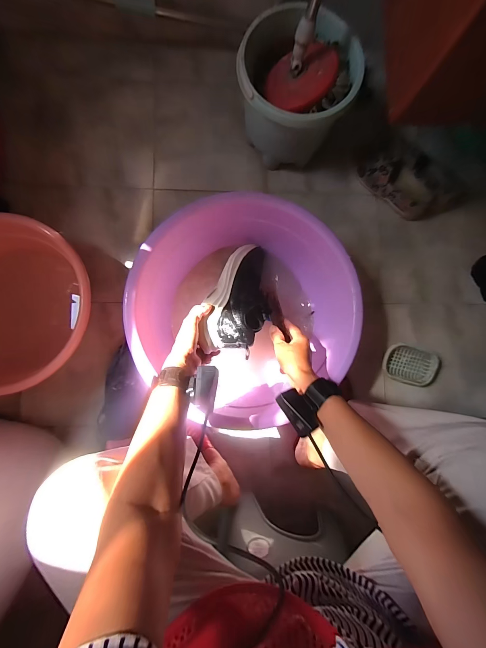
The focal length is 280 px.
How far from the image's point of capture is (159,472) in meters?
0.311

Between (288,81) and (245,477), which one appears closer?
(288,81)

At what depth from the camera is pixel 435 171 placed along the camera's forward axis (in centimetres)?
75.6

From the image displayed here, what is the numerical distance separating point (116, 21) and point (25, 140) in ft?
1.185

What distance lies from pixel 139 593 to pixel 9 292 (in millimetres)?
649

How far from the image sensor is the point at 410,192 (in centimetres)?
68.9

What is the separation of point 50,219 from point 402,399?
0.984 m

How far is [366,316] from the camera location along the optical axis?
734mm

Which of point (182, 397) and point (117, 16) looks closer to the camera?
point (182, 397)

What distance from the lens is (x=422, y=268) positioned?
2.414ft

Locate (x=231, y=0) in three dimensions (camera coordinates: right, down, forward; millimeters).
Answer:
(-26, -741, 639)

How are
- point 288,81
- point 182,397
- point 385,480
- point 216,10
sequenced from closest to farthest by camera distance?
point 385,480 < point 182,397 < point 288,81 < point 216,10

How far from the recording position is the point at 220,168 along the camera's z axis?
74.9 centimetres

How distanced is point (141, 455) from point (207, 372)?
6.01 inches

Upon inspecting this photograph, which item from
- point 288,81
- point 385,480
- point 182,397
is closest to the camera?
point 385,480

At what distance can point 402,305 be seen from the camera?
73.5cm

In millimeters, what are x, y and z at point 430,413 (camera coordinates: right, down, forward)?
(303, 145, 450)

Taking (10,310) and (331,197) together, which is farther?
(331,197)

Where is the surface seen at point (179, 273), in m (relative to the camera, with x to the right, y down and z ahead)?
(-0.144, -0.113, 0.628)

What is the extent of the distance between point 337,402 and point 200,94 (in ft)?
2.748

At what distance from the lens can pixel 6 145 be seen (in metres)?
0.680

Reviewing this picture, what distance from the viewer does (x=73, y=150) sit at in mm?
703

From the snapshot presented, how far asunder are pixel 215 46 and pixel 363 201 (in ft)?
1.835
